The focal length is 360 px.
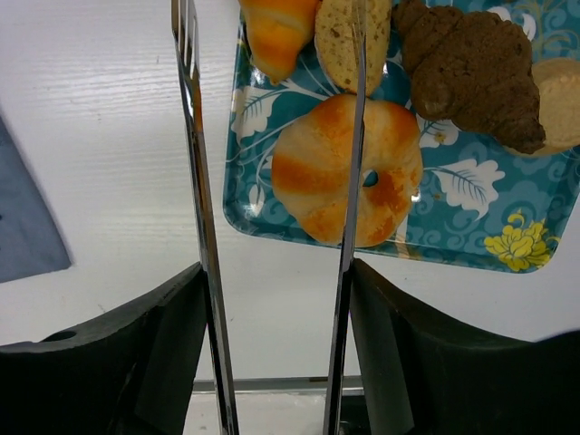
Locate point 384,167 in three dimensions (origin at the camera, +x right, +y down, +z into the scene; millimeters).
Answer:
(65, -37, 252)

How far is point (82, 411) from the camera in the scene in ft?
0.202

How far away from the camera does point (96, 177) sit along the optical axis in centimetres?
28.2

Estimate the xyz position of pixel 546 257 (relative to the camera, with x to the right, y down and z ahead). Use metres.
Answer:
(0.203, 0.030, 0.282)

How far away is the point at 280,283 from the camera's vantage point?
30.9 cm

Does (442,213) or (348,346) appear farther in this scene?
(348,346)

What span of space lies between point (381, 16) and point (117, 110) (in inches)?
7.79

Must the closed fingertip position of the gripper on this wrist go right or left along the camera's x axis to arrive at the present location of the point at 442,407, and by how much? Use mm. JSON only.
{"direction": "right", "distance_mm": 31}

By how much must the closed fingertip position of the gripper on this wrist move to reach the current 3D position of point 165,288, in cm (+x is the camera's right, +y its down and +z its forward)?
(-3.3, 0.2, -4.0)

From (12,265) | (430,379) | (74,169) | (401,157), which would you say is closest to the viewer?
(430,379)

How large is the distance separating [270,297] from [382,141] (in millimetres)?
163

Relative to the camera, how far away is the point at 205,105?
0.265 meters

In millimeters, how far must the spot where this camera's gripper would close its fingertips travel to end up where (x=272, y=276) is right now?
161

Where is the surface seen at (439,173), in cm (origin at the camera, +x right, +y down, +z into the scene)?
(11.3, -3.6, 27.3)

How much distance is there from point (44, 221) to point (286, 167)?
0.212m

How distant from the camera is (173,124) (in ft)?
0.886

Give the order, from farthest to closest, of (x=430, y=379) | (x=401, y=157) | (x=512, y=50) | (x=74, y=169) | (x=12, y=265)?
(x=12, y=265), (x=74, y=169), (x=401, y=157), (x=512, y=50), (x=430, y=379)

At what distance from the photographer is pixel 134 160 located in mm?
279

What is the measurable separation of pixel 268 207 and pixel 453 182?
0.145m

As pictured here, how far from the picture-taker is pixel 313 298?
31.4cm

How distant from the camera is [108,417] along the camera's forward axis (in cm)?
6.8

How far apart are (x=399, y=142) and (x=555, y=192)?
0.473 ft

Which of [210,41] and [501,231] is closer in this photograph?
[210,41]

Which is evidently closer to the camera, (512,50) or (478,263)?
(512,50)

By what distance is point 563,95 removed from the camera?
8.71 inches

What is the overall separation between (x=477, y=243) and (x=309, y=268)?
13.9cm

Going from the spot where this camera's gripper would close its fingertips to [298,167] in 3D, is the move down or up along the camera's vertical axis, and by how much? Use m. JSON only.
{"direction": "up", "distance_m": 0.053}
